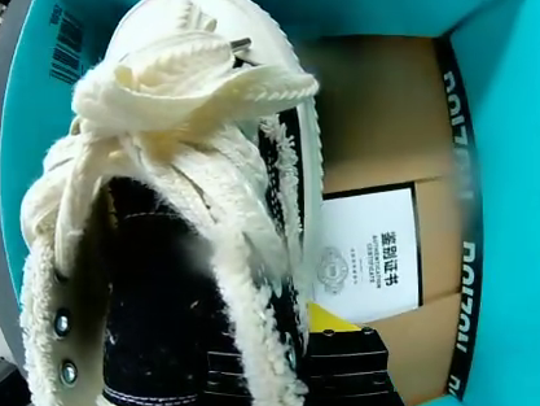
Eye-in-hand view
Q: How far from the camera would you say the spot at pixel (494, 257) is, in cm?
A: Roughly 16.3 centimetres
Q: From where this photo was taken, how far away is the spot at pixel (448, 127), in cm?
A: Roughly 20.3 centimetres
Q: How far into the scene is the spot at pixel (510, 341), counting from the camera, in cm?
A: Roughly 13.5 centimetres
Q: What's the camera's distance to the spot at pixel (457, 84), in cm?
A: Roughly 18.1 centimetres
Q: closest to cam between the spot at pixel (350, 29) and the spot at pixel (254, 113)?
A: The spot at pixel (254, 113)
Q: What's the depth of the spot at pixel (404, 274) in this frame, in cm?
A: Roughly 21.1 centimetres
